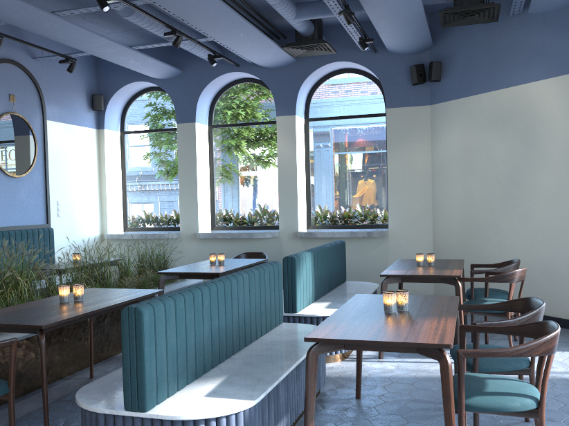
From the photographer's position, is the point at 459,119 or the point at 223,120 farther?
the point at 223,120

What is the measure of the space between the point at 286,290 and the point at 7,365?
7.50ft

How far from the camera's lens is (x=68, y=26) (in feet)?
22.2

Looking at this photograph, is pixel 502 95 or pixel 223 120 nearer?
pixel 502 95

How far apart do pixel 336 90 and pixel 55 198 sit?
14.5ft

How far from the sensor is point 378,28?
7230 mm

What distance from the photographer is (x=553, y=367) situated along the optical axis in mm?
5098

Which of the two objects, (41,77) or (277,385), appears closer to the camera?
(277,385)

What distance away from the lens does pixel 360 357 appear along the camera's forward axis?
4.34m

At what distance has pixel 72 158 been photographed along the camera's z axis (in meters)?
9.20

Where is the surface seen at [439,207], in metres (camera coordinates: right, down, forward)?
(2.07, -0.08, 8.25)

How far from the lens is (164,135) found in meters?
10.1

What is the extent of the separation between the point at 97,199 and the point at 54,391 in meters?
5.50

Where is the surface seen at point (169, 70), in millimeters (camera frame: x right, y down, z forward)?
(-1713, -2111, 9111)

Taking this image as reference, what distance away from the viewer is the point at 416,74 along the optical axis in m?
8.24

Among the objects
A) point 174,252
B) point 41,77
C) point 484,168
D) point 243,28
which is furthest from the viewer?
point 174,252

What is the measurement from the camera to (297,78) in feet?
29.2

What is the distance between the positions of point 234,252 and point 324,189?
167 centimetres

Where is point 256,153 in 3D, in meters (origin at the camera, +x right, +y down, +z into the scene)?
(-0.44, -0.94, 9.62)

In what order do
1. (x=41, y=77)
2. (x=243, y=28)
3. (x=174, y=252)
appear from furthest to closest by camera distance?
(x=174, y=252), (x=41, y=77), (x=243, y=28)

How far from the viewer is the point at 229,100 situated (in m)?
9.74

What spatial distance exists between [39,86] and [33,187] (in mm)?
1416

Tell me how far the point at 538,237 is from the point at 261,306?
3.89 m
